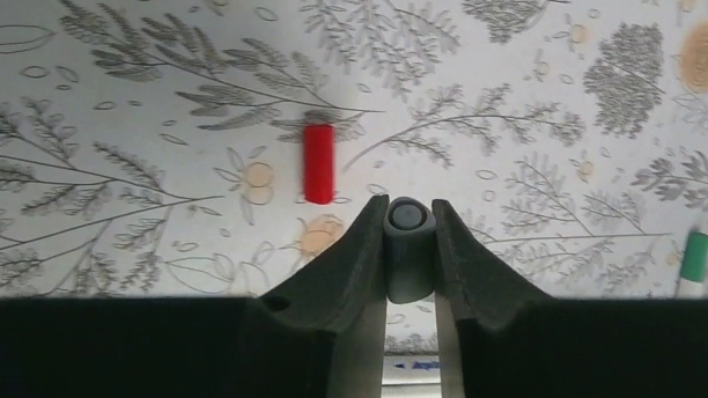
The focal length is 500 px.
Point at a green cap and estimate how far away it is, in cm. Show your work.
Pixel: (699, 242)
Opposite edges: (691, 280), (700, 233)
Size in pixels = sqrt((700 - 691)^2 + (280 - 233)^2) = 48 px
Physical size: about 3.1 cm
Depth = focal length * physical size / size in pixels = 500 * 3.1 / 48 = 32.3 cm
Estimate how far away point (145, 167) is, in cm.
17.7
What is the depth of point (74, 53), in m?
0.16
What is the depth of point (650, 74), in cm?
27.3
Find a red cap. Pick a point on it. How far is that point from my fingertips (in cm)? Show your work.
Where the fingertips would meet: pixel (414, 209), depth: about 14.9 cm
Red cap: pixel (318, 134), depth: about 19.7 cm
Forward = object depth - fingertip depth = 19.7 - 14.9 = 4.8 cm
Right of the fingertips: about -3.9 cm
Down from the fingertips: about -2.3 cm
Total distance = sqrt(forward^2 + right^2 + down^2) = sqrt(4.8^2 + (-3.9)^2 + (-2.3)^2) = 6.6 cm
